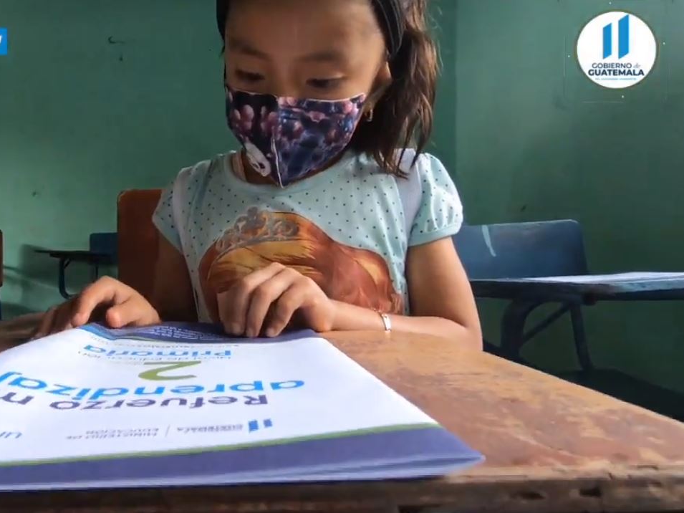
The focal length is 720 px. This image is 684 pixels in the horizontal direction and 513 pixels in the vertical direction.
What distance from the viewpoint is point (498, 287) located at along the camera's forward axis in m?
1.31

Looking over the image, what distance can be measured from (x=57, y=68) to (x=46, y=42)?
0.40 feet

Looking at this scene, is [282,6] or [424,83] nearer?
[282,6]

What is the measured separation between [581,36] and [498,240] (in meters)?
0.81

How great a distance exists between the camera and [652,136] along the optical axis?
202 cm

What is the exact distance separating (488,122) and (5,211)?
2.13 meters

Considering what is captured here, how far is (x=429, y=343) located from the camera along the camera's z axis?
0.53m

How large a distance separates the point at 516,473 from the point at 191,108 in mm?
3121

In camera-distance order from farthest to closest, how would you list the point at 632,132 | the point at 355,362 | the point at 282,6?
the point at 632,132 → the point at 282,6 → the point at 355,362

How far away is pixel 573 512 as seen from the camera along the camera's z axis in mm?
220

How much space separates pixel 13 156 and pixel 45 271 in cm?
52

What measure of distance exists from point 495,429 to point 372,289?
1.91 ft

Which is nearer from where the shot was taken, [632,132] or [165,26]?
[632,132]

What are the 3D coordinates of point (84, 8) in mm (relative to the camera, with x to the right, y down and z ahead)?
(-1128, -1086, 3155)

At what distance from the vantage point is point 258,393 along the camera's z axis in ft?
1.02

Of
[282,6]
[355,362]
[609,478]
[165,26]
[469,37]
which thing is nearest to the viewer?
[609,478]

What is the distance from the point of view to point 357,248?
87cm

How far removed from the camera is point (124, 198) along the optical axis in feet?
4.27

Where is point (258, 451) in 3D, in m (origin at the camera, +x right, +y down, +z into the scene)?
(-0.03, 0.06, 0.22)

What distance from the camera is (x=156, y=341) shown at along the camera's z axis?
1.66 ft

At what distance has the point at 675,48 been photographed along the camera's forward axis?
6.66 feet

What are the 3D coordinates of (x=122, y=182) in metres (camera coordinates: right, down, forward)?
(-0.97, -0.33, 3.19)

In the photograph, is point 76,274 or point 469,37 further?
point 76,274
